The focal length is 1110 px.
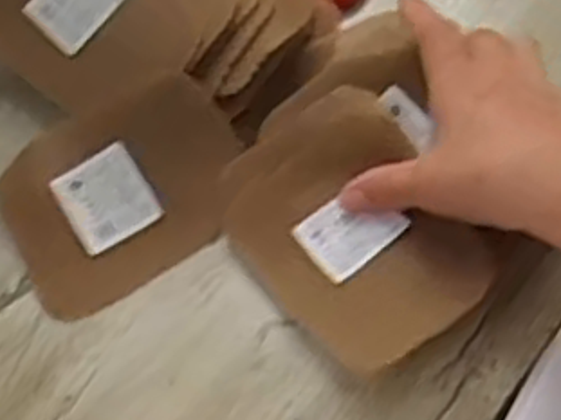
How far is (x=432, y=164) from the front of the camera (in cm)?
49.1

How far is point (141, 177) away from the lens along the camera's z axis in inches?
22.61

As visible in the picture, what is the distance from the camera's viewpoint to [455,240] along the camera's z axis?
1.760 ft

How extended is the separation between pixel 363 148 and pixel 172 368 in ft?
0.467

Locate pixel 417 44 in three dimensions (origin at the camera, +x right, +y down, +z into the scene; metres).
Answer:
(0.068, -0.082, 0.547)

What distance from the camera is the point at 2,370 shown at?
536mm

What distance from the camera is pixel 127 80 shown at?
0.581m

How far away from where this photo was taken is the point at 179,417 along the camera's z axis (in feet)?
1.695

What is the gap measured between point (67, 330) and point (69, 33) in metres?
0.162

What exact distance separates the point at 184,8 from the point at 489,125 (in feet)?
0.624

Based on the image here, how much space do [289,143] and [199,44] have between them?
0.240 ft

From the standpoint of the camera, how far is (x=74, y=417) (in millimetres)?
522

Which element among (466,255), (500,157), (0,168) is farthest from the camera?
(0,168)

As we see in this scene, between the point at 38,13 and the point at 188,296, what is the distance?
182mm

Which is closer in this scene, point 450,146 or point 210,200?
point 450,146

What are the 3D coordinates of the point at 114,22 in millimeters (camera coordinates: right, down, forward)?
(-88, -100, 592)

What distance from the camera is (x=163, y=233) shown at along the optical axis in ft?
1.864

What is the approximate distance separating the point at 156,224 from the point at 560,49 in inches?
9.78

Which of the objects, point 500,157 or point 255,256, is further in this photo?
point 255,256

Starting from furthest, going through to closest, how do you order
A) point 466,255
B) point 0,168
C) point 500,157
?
point 0,168 > point 466,255 > point 500,157

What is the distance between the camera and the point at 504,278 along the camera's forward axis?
534mm

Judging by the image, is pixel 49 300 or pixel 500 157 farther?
pixel 49 300

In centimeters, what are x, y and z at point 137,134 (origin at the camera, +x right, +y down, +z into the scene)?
(-7.4, -4.0, 57.9)
